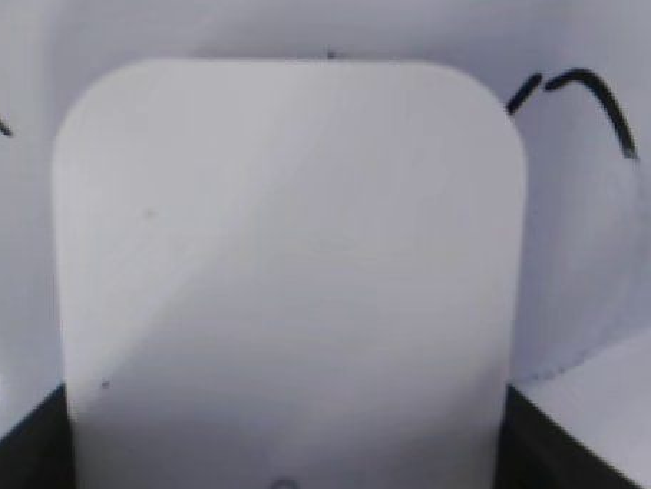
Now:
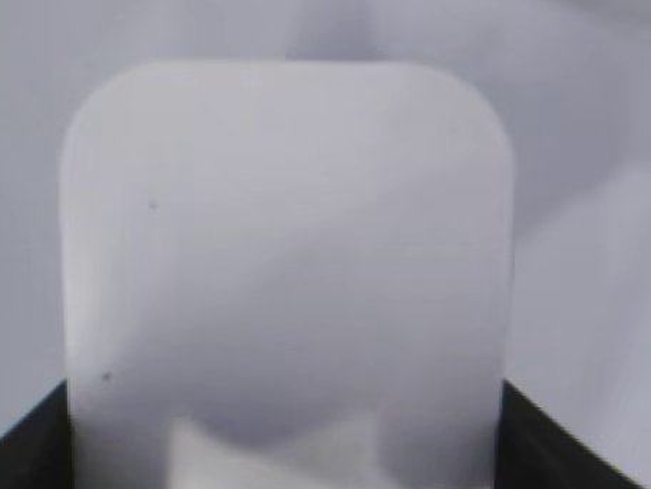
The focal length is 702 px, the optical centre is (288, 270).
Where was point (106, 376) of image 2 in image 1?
moved
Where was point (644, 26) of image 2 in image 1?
out of view
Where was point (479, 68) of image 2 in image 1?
out of view
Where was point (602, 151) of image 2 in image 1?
out of view
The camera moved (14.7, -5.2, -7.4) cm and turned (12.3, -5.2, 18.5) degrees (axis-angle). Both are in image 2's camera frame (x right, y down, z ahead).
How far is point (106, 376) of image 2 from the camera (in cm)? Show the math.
Match in image 1: it moved, so can't triangulate
Estimated depth ≈ 9.6 cm
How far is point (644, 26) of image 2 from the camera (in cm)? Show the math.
Match in image 1: out of view, so can't triangulate
Estimated depth ≈ 16.0 cm
